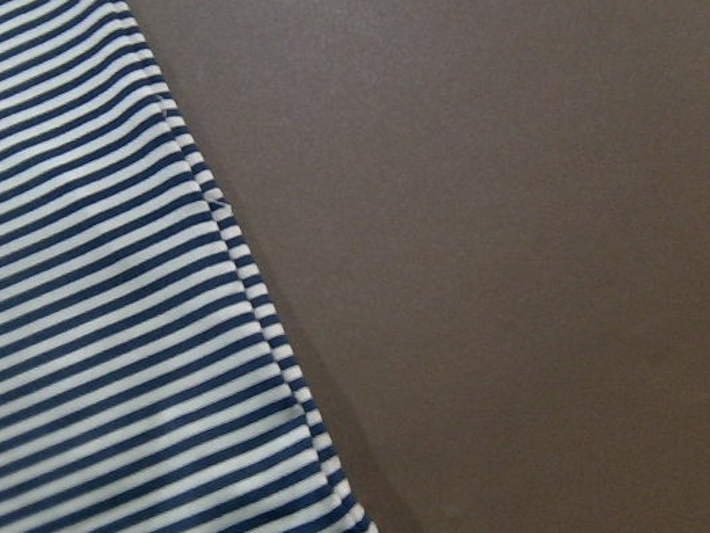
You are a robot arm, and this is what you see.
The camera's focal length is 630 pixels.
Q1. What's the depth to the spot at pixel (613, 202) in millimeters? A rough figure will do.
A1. 180mm

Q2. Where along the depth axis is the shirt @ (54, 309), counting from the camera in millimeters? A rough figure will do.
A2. 178mm

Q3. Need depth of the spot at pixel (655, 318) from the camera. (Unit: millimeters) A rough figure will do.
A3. 174mm

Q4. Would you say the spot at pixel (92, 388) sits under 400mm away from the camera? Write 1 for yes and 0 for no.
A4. 1

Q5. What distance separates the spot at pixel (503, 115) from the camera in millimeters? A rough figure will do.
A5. 185mm

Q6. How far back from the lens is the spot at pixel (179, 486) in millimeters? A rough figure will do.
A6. 167mm

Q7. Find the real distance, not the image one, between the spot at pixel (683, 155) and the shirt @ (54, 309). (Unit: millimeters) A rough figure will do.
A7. 185mm

